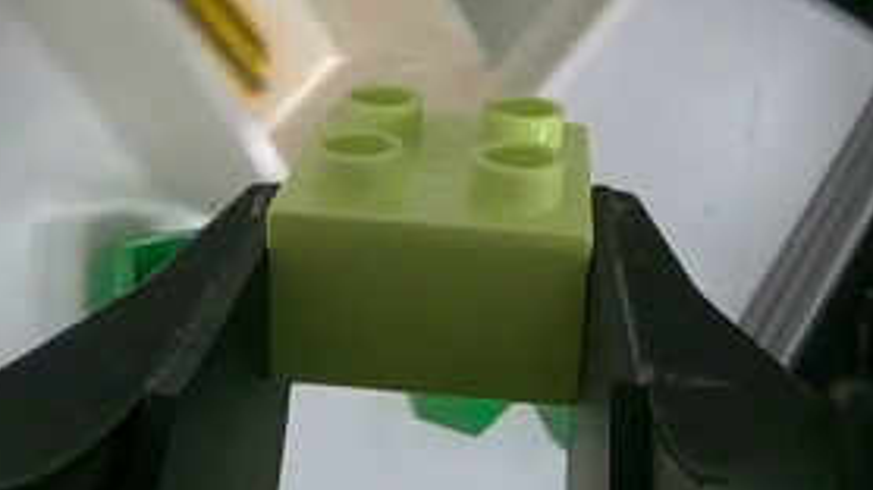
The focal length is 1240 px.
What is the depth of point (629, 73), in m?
0.534
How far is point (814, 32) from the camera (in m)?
0.645
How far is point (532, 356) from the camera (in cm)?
12.2
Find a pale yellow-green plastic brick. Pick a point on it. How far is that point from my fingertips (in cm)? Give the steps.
Where the fingertips would meet: pixel (402, 221), depth ≈ 14.9 cm
Pale yellow-green plastic brick: pixel (428, 230), depth ≈ 11.9 cm
Forward = object depth − fingertip depth = 11.9 − 14.9 = -3.0 cm
Right of the fingertips ≈ 0.4 cm
Down from the fingertips ≈ -0.3 cm
Total distance = √(forward² + right² + down²) = √((-3.0)² + 0.4² + (-0.3)²) = 3.0 cm
